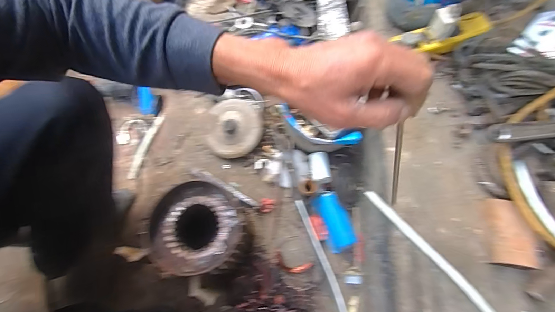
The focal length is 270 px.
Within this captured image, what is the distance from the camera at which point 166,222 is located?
1.501 feet

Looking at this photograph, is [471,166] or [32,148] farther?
[471,166]

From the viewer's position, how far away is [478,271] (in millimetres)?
404

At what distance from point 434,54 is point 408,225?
1.160 feet

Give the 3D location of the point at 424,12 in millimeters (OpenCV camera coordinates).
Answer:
(294, -288, 536)

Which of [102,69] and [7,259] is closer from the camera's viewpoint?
[102,69]

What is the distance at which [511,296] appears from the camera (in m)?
0.390

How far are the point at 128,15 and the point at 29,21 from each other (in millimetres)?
75

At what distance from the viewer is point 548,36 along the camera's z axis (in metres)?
0.562

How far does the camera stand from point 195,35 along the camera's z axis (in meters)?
0.252

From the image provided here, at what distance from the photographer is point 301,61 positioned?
23.5 cm

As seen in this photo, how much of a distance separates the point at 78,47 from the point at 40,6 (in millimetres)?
38

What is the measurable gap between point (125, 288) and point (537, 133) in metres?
0.793

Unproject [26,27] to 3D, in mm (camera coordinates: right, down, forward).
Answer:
(-207, -106, 221)

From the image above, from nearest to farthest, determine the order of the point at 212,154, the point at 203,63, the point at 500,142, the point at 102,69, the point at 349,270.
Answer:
the point at 203,63
the point at 102,69
the point at 500,142
the point at 349,270
the point at 212,154

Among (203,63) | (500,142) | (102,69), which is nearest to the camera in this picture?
(203,63)

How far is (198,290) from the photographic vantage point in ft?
1.317

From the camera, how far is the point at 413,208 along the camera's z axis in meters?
0.437

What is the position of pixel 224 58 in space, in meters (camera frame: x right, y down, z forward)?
(-0.048, -0.089, 0.245)

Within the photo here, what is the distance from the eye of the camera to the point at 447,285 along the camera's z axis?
1.289ft

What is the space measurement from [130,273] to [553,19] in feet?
3.518

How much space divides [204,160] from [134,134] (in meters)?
0.366

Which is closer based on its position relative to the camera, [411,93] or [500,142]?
[411,93]
